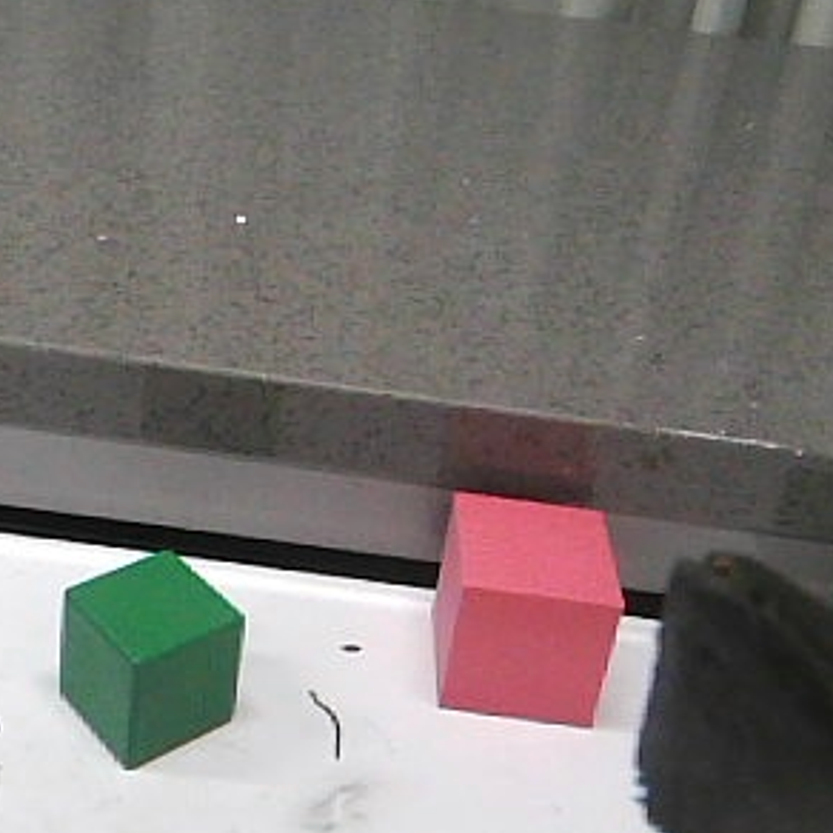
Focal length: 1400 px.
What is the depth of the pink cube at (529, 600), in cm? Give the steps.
Real span ≈ 8.0 cm
Opposite edges: (514, 714), (542, 507)
Apparent span = √((542 - 514)² + (714 - 507)²) = 209 px
Depth = focal length · real span / apparent span = 1400 · 8.0 / 209 = 53.6 cm
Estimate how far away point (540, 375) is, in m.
0.593
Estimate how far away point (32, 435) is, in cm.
59.5
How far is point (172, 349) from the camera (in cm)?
57.9
